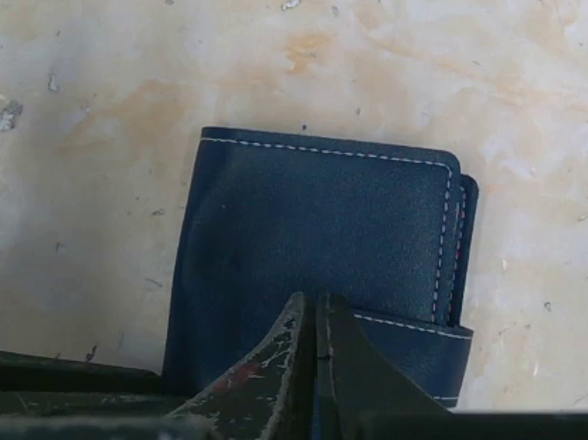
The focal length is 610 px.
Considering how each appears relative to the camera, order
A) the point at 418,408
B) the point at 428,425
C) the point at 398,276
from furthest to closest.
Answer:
the point at 398,276 > the point at 418,408 > the point at 428,425

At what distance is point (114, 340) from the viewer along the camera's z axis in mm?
175

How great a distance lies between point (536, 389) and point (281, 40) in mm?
129

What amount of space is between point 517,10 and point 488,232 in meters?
0.069

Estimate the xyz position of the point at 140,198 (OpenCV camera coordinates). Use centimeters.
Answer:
(-4.3, -0.6, 17.7)

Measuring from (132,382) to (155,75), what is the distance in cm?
8.5

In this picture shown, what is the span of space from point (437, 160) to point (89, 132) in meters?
0.097

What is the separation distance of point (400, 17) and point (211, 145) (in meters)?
0.070

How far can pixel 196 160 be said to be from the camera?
0.166 meters

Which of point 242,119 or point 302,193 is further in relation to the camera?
point 242,119

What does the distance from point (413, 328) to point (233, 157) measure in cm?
6.3

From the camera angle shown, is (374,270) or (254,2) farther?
(254,2)

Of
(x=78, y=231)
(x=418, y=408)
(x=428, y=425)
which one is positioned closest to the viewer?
(x=428, y=425)

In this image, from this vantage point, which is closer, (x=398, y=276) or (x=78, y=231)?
(x=398, y=276)

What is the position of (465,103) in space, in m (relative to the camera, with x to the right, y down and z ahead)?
(0.052, -0.035, 0.181)

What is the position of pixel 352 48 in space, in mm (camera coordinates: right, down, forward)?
(17, -51, 180)

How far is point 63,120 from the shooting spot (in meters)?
0.177

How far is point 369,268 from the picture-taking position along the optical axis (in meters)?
0.155

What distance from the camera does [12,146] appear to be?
17.6 cm

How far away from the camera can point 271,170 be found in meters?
0.158

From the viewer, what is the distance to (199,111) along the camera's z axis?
178mm

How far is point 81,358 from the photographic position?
0.175 m

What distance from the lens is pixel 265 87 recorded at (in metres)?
0.179
